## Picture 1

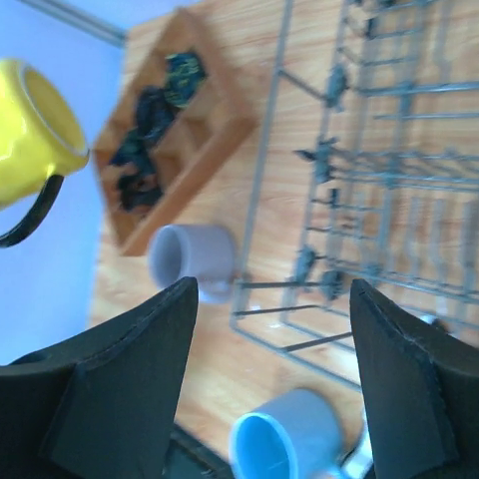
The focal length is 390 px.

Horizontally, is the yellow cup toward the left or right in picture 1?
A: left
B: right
A

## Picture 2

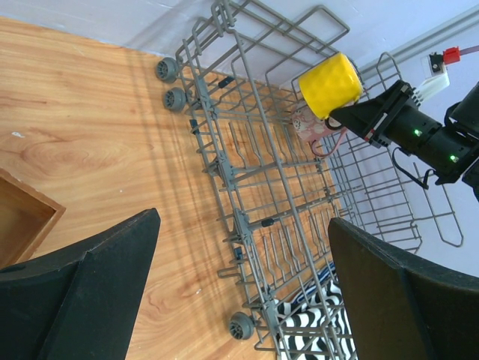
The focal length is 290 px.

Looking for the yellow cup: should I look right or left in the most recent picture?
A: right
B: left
A

